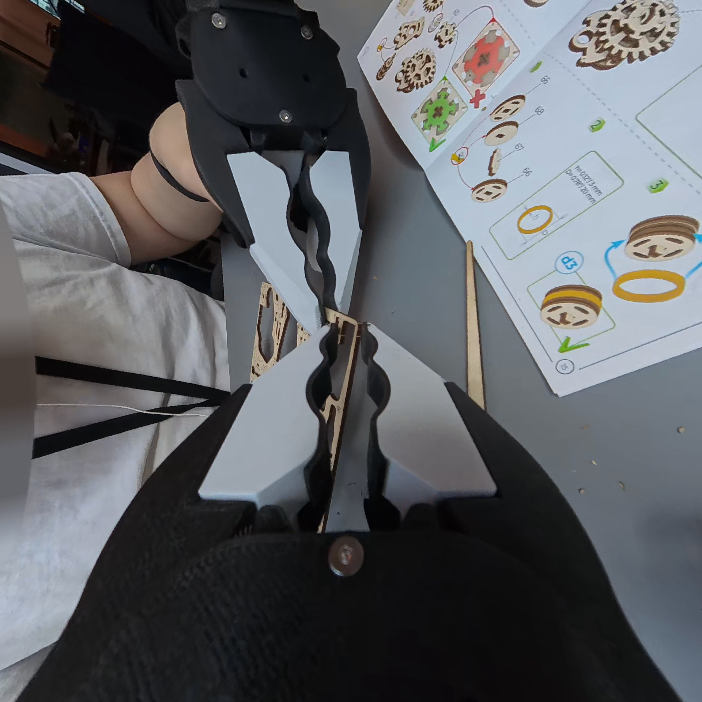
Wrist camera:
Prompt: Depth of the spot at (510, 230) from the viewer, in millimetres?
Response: 146 mm.

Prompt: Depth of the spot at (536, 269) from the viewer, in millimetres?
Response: 137 mm.

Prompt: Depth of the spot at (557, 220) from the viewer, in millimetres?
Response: 132 mm.

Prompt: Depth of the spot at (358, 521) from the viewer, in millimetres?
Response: 195 mm.

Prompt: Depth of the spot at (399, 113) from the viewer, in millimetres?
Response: 188 mm.

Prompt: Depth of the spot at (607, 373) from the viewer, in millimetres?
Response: 115 mm.

